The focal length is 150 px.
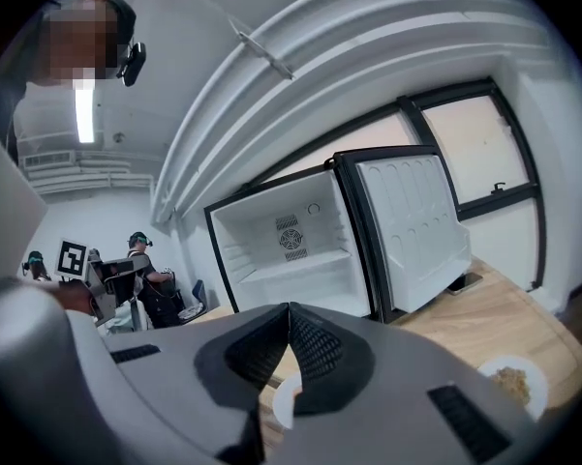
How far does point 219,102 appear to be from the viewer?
2.247 feet

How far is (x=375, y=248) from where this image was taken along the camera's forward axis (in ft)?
0.993

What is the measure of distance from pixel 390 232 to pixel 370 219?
0.239 feet

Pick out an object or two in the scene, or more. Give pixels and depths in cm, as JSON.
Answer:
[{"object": "fridge", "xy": [291, 242], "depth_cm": 58.2}]

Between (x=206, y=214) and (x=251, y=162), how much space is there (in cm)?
97.0

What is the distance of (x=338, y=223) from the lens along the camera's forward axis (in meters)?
0.428

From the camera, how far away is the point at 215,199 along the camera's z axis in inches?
70.48

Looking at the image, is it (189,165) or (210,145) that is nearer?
(210,145)

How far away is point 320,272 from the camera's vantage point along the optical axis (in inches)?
22.59

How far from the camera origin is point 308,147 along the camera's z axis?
1.151 metres

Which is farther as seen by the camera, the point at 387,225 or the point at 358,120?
the point at 358,120

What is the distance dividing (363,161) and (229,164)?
1379 millimetres

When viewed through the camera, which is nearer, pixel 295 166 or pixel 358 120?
pixel 358 120

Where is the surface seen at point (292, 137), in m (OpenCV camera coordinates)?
(0.015, -0.731, 1.010)

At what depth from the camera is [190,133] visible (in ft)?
2.710

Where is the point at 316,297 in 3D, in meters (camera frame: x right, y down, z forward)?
(0.102, 0.263, 0.561)

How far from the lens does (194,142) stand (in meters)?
0.929

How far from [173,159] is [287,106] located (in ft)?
3.391
